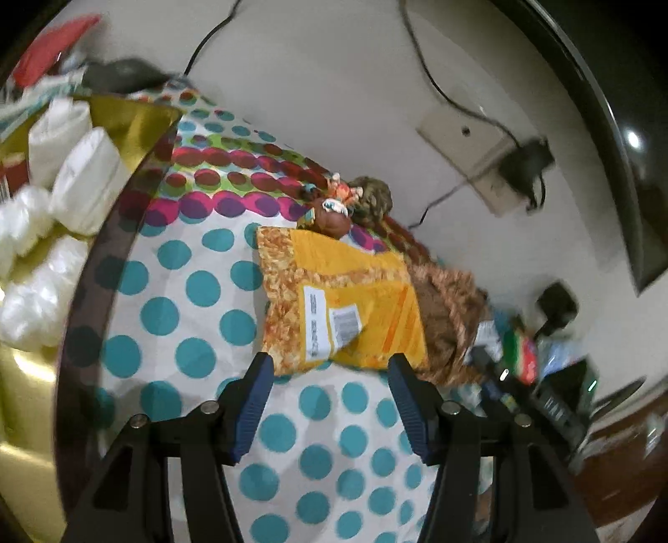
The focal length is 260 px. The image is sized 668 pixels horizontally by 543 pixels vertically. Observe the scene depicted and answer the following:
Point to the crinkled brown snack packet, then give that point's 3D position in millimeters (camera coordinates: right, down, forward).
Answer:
(451, 304), at (110, 15, 212)

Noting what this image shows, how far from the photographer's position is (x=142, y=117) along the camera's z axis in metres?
0.129

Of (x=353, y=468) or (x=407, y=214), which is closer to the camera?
(x=353, y=468)

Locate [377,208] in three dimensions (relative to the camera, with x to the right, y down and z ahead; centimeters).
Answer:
(4.9, -8.3, 25.4)

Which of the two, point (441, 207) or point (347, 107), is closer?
point (347, 107)

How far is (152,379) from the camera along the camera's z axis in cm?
10.9

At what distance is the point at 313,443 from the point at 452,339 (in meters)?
0.139

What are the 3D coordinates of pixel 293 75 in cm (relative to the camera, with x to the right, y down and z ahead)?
(-4.3, -25.1, 22.2)

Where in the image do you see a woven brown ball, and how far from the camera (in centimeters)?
(371,200), 24.9 centimeters

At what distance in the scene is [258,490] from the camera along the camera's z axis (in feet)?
0.356

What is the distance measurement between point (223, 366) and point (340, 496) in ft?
0.382

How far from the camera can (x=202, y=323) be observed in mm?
142

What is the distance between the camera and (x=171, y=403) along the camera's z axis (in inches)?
4.30

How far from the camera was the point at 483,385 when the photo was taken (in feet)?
0.683

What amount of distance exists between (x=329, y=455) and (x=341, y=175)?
12.29 inches

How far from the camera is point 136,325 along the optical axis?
11.6 cm

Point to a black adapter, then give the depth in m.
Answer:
(525, 166), 0.192 m

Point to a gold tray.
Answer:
[138,121]

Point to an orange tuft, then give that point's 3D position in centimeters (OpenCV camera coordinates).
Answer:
(341,189), at (1.1, -9.0, 22.2)

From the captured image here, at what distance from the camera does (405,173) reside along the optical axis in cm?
29.5

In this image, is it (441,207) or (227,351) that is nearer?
(227,351)

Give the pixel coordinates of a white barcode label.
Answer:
(346,326)
